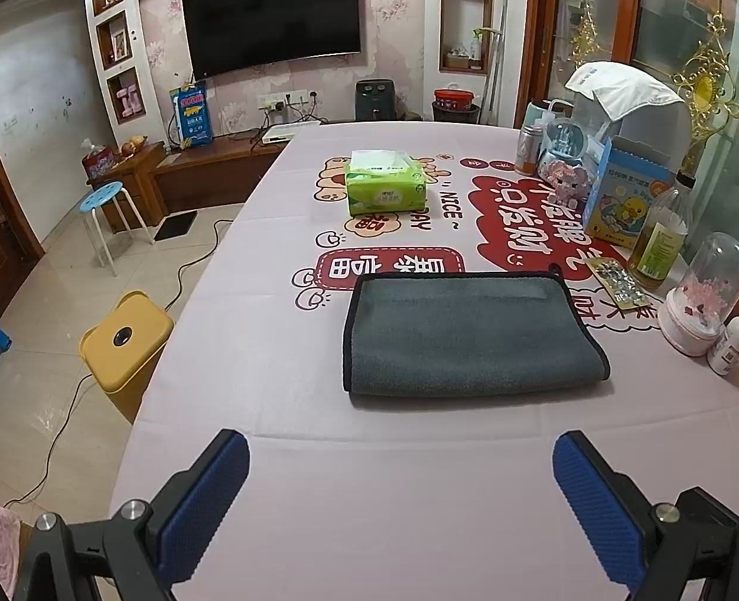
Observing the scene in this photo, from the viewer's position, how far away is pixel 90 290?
177.6 centimetres

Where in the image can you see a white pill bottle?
(735, 341)

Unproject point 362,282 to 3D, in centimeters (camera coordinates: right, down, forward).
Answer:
(-0.9, -2.4, 47.4)

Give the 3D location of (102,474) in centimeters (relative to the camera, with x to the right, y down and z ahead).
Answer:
(-103.0, 61.8, 97.5)

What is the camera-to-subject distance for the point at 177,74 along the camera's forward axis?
188.8cm

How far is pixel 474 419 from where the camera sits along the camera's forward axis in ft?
1.14

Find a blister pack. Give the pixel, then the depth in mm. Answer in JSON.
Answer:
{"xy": [618, 282], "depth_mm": 469}

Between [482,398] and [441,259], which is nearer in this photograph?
[482,398]

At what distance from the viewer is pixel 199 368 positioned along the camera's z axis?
0.41 m

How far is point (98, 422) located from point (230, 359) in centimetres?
126.3

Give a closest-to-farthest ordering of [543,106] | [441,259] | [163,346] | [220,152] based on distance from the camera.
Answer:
[441,259] < [543,106] < [163,346] < [220,152]

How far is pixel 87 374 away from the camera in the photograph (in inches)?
51.40

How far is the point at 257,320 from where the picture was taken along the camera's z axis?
466 millimetres

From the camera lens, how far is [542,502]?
275 mm

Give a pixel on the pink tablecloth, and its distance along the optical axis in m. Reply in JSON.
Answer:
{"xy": [400, 522], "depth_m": 0.279}

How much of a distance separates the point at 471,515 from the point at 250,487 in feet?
0.70

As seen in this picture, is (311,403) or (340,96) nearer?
(311,403)

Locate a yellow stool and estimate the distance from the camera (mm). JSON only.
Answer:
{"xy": [125, 338], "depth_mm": 870}

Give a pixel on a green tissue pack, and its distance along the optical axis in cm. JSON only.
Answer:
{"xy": [385, 181], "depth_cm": 58.6}

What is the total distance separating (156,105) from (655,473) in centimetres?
298.1

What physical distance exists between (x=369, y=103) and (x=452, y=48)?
0.62 m

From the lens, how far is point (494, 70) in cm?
172.5

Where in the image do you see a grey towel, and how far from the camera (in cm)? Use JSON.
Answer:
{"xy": [474, 332], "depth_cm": 41.6}
